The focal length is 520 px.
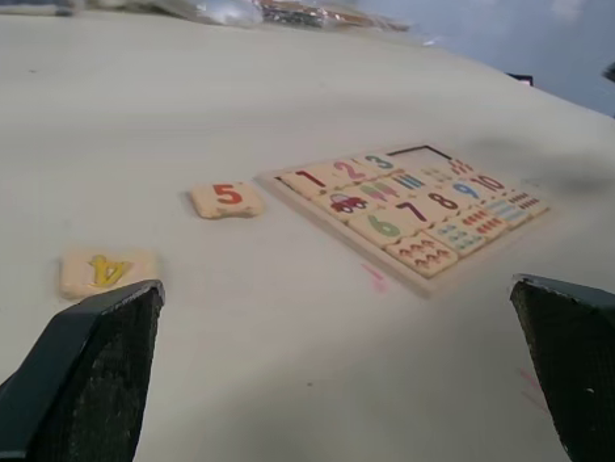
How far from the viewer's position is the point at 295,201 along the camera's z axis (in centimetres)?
29.7

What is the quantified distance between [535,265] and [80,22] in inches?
18.41

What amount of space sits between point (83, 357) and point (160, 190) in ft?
0.700

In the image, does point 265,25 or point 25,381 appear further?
point 265,25

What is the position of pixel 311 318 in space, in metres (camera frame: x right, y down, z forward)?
(0.001, 0.036, 0.215)

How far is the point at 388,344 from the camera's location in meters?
0.214

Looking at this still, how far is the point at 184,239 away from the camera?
23.8 cm

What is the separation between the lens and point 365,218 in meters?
0.296

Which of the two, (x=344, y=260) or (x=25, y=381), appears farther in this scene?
(x=344, y=260)

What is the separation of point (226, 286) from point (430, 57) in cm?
71.5

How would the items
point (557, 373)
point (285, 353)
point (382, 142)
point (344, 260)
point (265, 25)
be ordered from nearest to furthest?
point (557, 373) < point (285, 353) < point (344, 260) < point (382, 142) < point (265, 25)

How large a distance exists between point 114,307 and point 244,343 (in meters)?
0.117

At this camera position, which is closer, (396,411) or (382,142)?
(396,411)

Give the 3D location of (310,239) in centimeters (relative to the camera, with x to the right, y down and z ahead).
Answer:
(0.1, 0.5, 26.7)

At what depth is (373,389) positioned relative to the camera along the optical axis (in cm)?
19.0

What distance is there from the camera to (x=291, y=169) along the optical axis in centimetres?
33.2

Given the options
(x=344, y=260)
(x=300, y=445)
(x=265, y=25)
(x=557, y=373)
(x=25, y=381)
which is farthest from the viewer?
(x=265, y=25)

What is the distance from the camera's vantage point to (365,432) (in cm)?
17.2

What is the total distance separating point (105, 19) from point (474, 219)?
439mm

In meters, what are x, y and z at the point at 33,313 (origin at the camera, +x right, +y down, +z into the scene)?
(-0.096, 0.029, 0.177)

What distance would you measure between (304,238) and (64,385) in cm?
20.9

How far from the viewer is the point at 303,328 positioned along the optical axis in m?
0.208

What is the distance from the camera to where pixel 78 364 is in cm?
6.4
